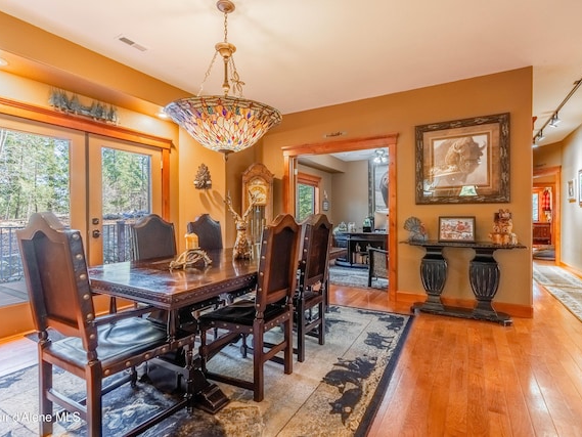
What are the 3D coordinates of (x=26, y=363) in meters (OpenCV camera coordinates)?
(-2.05, 1.12, 2.49)

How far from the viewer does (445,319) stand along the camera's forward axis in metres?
3.36

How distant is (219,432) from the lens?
64.8 inches

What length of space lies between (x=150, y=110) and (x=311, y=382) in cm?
367

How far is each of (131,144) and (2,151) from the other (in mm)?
1283

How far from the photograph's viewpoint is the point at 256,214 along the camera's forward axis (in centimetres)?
493

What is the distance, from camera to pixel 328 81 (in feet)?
12.5

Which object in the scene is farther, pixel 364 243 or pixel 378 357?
pixel 364 243

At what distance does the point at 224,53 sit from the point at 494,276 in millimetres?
3444

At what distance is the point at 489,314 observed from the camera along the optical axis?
3272 mm

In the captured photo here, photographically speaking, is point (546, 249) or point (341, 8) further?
point (546, 249)

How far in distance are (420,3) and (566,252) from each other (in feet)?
21.7

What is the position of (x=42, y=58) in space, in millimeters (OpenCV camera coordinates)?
(-2168, -1394, 2812)

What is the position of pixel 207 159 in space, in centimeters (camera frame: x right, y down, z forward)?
(-121, -86, 458)

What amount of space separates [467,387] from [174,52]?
3.82m

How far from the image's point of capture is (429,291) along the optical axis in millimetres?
3664

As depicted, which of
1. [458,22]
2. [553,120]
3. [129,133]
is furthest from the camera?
[553,120]

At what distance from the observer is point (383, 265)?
4.64m

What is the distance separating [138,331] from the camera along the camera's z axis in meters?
1.81

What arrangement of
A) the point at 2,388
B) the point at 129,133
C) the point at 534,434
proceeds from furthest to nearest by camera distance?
the point at 129,133 > the point at 2,388 > the point at 534,434

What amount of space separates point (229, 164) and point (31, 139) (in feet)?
7.43

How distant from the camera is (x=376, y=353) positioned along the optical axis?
253 cm
